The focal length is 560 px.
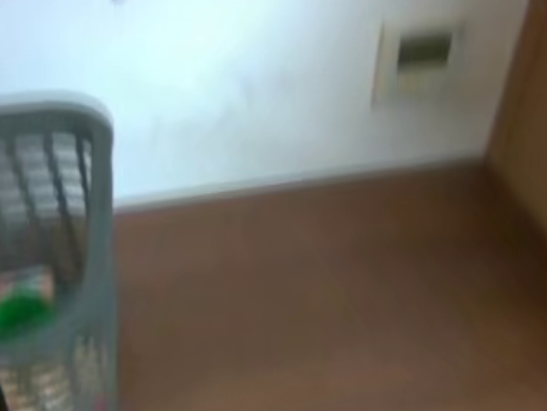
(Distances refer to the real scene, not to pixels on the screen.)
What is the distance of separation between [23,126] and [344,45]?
42.8 centimetres

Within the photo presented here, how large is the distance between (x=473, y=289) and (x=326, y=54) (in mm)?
382

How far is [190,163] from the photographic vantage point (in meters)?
0.850

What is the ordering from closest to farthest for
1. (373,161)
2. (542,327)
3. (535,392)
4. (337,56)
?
(535,392), (542,327), (337,56), (373,161)

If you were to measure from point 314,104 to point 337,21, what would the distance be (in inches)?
5.07

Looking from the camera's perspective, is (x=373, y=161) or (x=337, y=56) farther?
(x=373, y=161)

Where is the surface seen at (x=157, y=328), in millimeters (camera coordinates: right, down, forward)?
(-143, 154, 706)

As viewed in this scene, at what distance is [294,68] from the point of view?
0.779 meters

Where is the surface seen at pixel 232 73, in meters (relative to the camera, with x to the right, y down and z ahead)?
(-0.055, -0.180, 0.765)

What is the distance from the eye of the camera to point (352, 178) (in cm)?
92.3

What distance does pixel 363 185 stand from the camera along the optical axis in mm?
909

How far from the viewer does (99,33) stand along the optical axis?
687mm

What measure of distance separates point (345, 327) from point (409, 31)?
0.412 m

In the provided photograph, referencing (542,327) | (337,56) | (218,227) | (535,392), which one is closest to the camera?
(535,392)

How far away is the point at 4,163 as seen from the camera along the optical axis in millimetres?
598

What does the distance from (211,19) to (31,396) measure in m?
0.480

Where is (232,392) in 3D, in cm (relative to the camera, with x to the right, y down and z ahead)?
(-4.7, 21.4, 64.3)

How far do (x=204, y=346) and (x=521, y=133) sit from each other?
0.585 metres

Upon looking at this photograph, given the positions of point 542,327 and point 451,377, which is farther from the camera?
point 542,327

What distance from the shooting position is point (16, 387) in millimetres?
411

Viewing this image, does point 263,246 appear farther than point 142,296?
Yes

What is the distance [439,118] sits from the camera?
89.9 cm

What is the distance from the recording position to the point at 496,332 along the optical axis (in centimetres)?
70.4
